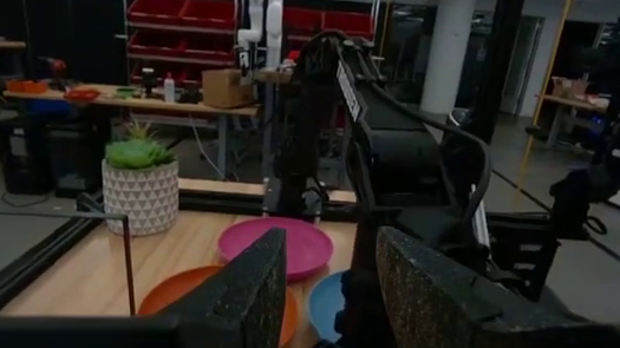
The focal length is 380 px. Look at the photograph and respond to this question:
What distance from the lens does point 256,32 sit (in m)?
2.576

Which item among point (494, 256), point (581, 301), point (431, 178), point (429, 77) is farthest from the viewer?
point (429, 77)

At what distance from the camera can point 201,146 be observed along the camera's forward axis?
3.539m

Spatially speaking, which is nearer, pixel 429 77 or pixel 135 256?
pixel 135 256

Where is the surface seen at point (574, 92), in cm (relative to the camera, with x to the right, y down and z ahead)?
(284.6, -87.8, 414.9)

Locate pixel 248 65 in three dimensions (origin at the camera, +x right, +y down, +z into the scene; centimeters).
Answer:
(-42.7, -75.1, 264.8)

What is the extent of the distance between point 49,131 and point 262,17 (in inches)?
66.15

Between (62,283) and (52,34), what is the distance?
418.0 cm

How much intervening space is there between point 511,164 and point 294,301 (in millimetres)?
3792

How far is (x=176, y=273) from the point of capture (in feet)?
1.932

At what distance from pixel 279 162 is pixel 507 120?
5131mm

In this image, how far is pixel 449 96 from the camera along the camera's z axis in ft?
16.012

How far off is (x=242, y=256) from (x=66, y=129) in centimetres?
305.8

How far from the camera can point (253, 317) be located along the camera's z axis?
0.064 meters

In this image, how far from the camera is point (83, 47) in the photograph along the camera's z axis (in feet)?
12.433

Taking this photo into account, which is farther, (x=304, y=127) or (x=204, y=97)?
(x=204, y=97)

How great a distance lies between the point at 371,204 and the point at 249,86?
108.19 inches

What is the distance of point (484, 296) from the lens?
6.6 centimetres

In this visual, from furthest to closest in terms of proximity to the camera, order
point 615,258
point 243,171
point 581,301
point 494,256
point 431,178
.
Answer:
point 243,171
point 615,258
point 581,301
point 494,256
point 431,178

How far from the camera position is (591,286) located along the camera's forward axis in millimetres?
2260

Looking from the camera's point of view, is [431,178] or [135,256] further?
[135,256]

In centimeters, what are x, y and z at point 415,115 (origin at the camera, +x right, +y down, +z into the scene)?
(9.8, -5.5, 36.2)

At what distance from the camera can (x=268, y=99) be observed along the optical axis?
2.732 m
